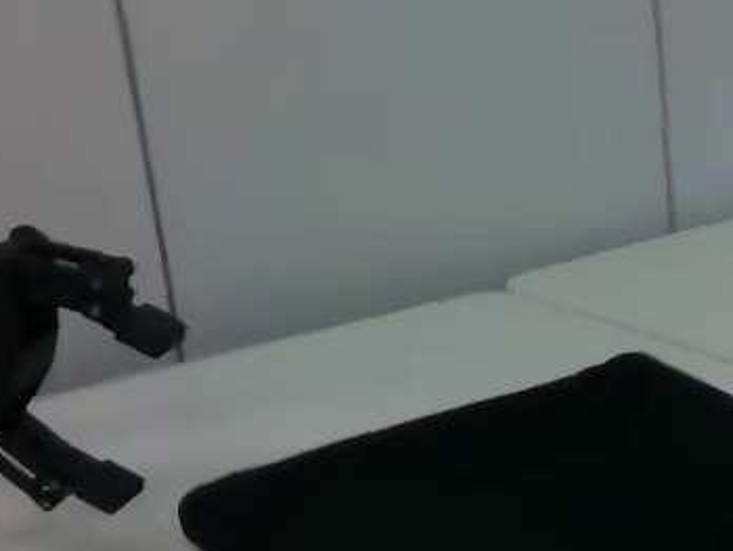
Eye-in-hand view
**Question:** Nearer to camera: the spot at pixel (166,221), or the spot at pixel (212,520)? Answer in a sentence.
**Answer:** The closer one is the spot at pixel (212,520).

**Question:** Give the depth of the spot at pixel (549,28) relative to the camera. Tell me briefly.
**Answer:** Close to 94 centimeters.

**Question:** distance from camera to the spot at pixel (59,32)? Answer in a sentence.
**Answer:** The camera is 82 centimeters from the spot at pixel (59,32).

**Question:** Quick sanity check: the spot at pixel (667,315) more than 60 centimeters out from the camera?
**Answer:** Yes.

